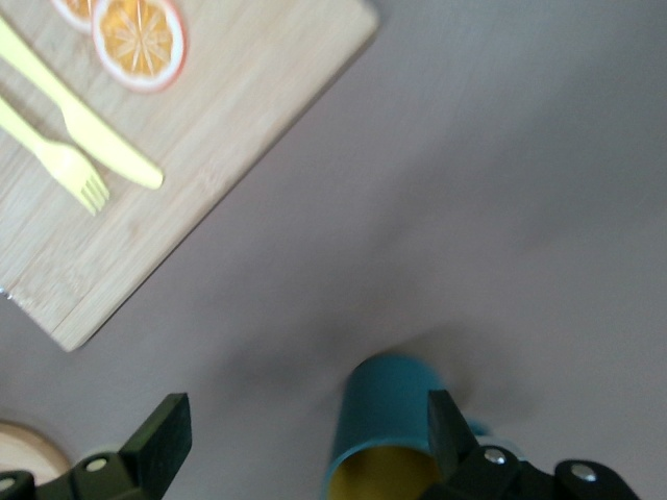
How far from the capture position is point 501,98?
24.6cm

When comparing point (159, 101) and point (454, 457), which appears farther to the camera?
point (159, 101)

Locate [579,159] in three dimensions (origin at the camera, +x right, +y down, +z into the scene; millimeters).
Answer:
(151, -57, 248)

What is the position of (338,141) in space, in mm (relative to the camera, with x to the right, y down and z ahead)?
(1, -73, 267)

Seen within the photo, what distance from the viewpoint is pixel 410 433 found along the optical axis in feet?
0.64

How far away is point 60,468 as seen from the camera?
351mm

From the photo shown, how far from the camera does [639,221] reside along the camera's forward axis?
0.822 ft

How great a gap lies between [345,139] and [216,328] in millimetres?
169

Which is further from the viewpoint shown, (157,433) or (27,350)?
(27,350)

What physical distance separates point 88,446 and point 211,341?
16.4 cm

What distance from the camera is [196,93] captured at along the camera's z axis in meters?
0.25

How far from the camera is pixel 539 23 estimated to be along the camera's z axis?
0.767ft

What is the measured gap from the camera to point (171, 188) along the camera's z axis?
0.27m

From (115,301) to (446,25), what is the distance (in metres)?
0.29

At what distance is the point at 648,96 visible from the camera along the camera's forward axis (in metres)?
0.23

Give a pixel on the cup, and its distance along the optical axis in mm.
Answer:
[391, 431], 200 mm

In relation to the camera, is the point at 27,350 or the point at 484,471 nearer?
the point at 484,471

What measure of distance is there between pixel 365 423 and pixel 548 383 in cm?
15.1
